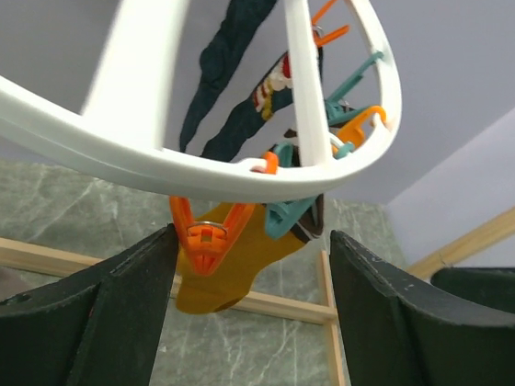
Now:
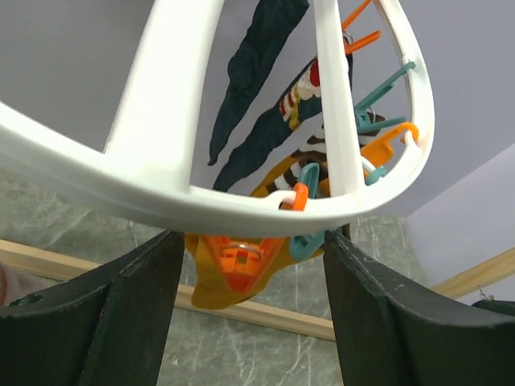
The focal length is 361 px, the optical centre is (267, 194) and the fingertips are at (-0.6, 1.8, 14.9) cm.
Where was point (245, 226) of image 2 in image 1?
[215, 187]
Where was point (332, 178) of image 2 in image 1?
[302, 151]
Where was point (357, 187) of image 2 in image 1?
[325, 158]
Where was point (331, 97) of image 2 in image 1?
[300, 80]
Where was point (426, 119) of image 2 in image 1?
[393, 103]
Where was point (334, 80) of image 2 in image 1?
[302, 64]
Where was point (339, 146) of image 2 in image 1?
[308, 123]
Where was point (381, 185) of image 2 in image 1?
[349, 159]
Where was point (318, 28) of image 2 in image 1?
[288, 17]
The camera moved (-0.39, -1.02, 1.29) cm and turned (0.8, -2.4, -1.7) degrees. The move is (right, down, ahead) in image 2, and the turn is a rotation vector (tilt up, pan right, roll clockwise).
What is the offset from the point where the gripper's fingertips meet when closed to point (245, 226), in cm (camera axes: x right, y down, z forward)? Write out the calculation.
In image 1: (215, 187)
Lens distortion: small
With the camera's turn undone = (215, 187) rotated by (-0.8, 2.4, 1.7) degrees = (231, 191)
Shift in y = 191 - 226 = -35 px
Pixels from centre = 191 - 194 = -3 px
Depth = (focal length * move down - pixels from centre * move ahead) / shift = (361 * (-1.02) - (-3) * 1.29) / (-35) = (-368.22 - (-3.87)) / (-35) = -364.35 / (-35) = 10.4 cm
Right of the camera = (x - centre x) * depth / focal length = (245 - 267) * 10.4 / 361 = -0.6 cm
Down from the camera = (y - centre y) * depth / focal length = (226 - 194) * 10.4 / 361 = 0.9 cm
Offset = (right, down, depth) - fingertips = (-0.6, 0.9, 10.4) - (-0.6, 1.8, 14.9) = (0.0, -0.9, -4.5) cm
Between the fingers? no
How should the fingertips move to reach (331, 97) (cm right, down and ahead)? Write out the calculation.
In image 1: (300, 80)
Lens distortion: small
With the camera's turn undone = (300, 80) rotated by (-0.8, 2.4, 1.7) degrees = (318, 86)
Shift in x = 318 - 331 = -13 px
Pixels from centre = 318 - 267 = 51 px
Depth = (focal length * move right - pixels from centre * move ahead) / shift = (361 * (-0.39) - 51 * 1.29) / (-13) = (-140.79 - 65.79) / (-13) = -206.58 / (-13) = 15.9 cm
Right of the camera = (x - centre x) * depth / focal length = (331 - 267) * 15.9 / 361 = 2.8 cm
Down from the camera = (y - centre y) * depth / focal length = (97 - 194) * 15.9 / 361 = -4.3 cm
Offset = (right, down, depth) - fingertips = (2.8, -4.3, 15.9) - (-0.6, 1.8, 14.9) = (3.4, -6.1, 1.0) cm
Between the fingers? no
